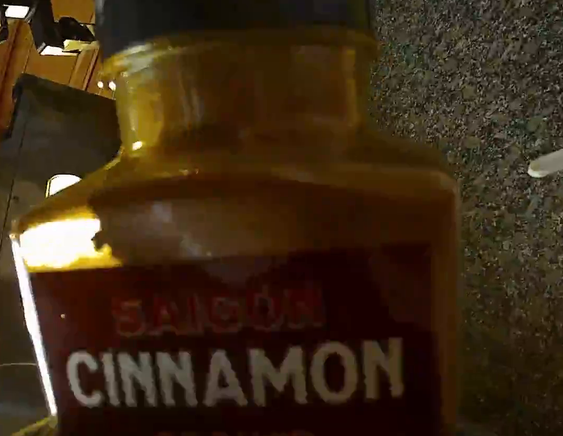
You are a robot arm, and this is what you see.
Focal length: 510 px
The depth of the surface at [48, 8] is 50 cm.
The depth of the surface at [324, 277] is 8 cm.
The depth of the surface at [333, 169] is 8 cm.
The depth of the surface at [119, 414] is 8 cm.
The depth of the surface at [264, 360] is 8 cm.
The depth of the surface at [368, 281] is 8 cm.
